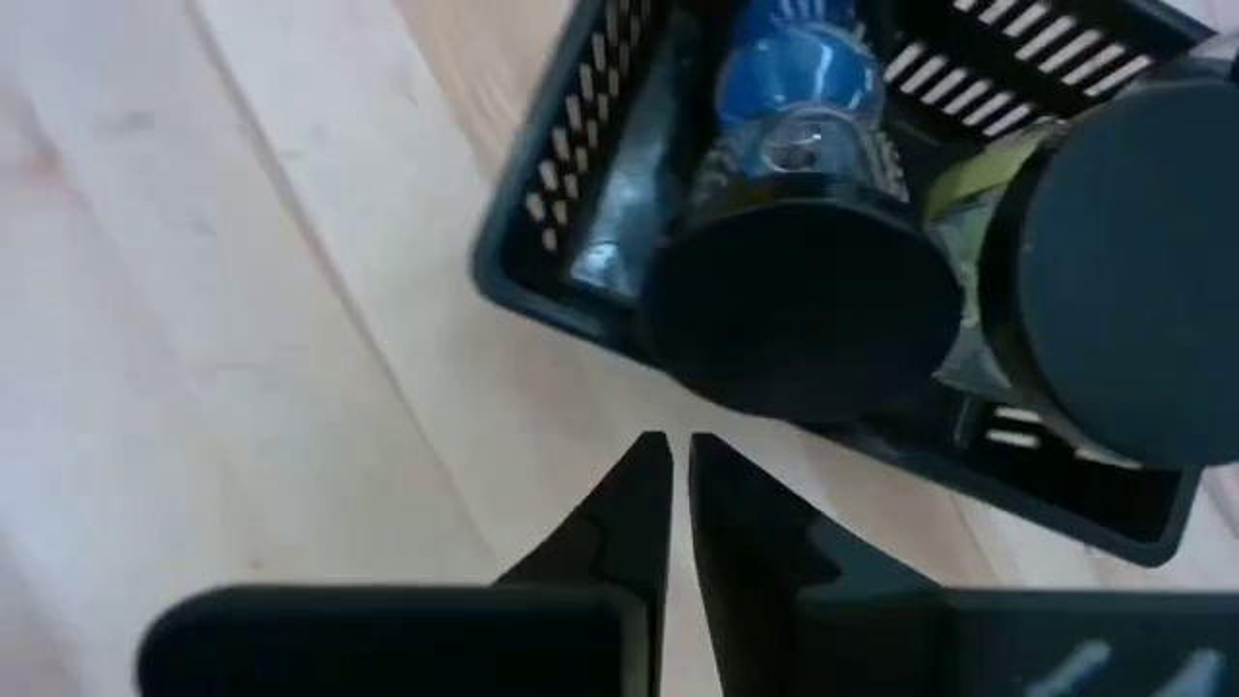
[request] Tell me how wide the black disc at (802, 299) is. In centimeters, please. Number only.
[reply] 4.2
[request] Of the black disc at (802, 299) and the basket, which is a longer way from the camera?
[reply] basket
